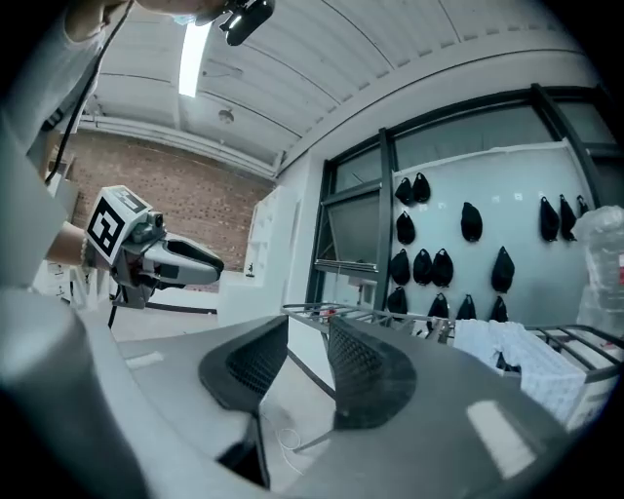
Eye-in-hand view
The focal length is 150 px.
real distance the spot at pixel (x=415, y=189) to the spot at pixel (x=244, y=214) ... 2.42 m
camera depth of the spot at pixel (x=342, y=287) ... 1.63 m
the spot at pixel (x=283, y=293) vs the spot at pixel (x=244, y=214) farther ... The spot at pixel (x=244, y=214)
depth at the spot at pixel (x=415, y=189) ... 1.01 m
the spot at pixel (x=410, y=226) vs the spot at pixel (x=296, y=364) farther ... The spot at pixel (x=296, y=364)
